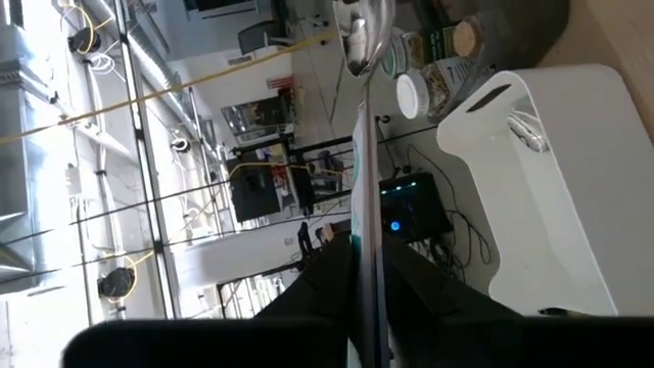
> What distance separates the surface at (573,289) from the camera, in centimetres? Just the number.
29.8
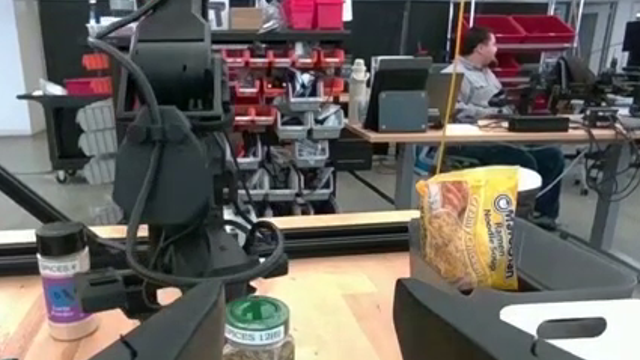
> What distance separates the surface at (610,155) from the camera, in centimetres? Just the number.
278.4
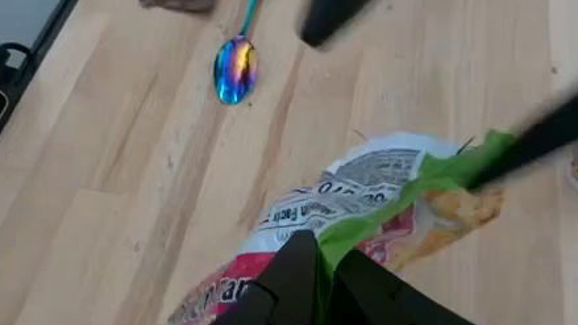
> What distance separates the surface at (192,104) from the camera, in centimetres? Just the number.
33.9
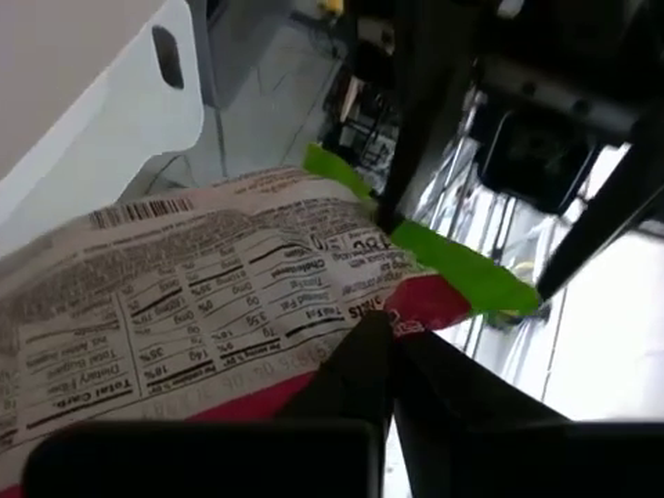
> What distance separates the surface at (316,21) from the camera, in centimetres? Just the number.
281.5
